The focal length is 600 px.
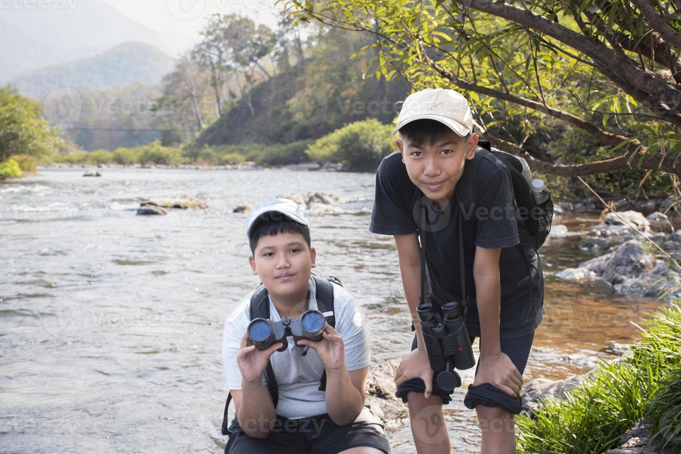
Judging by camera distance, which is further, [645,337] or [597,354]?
[597,354]

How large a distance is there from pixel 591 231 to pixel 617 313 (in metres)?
5.24

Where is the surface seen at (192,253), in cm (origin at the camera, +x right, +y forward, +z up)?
(-267, 1073, -47)

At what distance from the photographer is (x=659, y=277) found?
6.85m

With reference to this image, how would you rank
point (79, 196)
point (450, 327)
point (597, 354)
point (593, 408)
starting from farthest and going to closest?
point (79, 196), point (597, 354), point (593, 408), point (450, 327)

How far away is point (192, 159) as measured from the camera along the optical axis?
58.2 m

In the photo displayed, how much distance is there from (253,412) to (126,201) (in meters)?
18.8

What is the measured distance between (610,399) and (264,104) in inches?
2713

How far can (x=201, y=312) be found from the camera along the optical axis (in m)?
6.92

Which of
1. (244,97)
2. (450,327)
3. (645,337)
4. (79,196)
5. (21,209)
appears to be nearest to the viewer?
(450,327)

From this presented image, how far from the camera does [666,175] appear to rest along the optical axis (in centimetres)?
966

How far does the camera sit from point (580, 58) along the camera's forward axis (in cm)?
269

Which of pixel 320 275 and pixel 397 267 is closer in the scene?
pixel 320 275

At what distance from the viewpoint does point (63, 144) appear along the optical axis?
47625 millimetres

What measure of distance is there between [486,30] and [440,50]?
3251mm

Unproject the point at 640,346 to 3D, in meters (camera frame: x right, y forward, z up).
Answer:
(1.68, 3.33, -0.67)

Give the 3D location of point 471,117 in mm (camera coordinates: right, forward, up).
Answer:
(494, 2246, 412)

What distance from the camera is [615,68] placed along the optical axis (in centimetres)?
227

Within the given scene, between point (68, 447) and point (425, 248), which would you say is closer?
point (425, 248)

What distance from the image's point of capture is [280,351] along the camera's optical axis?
242cm

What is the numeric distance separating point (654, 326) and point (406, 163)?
2.72 metres

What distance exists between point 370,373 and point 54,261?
760 centimetres

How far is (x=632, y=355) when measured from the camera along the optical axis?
370cm
